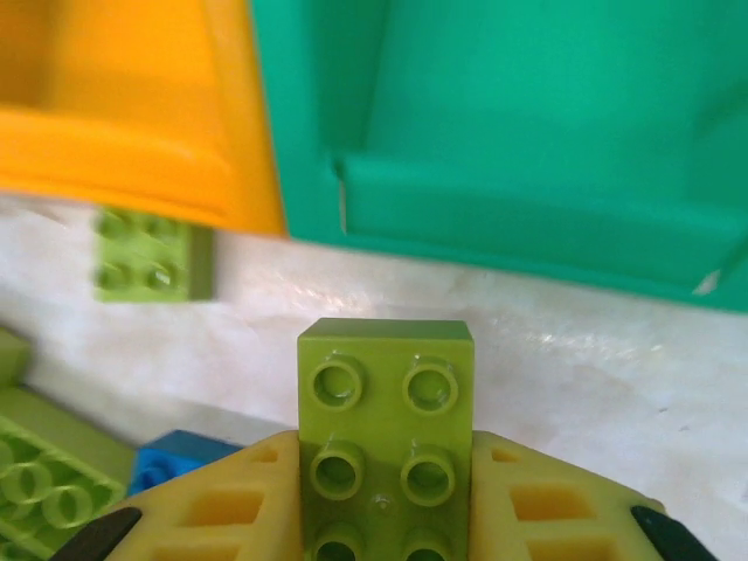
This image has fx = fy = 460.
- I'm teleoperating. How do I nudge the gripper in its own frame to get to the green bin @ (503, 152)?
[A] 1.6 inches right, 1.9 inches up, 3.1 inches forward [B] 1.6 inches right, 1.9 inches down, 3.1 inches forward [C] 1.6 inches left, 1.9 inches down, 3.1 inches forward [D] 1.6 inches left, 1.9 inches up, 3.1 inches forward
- [A]
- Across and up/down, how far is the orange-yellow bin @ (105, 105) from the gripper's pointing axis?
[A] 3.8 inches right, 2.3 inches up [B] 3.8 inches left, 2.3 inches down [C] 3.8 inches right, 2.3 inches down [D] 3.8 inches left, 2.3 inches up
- [D]
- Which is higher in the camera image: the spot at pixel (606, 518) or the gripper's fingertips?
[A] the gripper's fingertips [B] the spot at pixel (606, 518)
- [A]
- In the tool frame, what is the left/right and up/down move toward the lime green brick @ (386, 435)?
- 0.1 inches right, 0.5 inches up.
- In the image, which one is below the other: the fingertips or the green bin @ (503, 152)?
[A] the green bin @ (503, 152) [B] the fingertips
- [B]
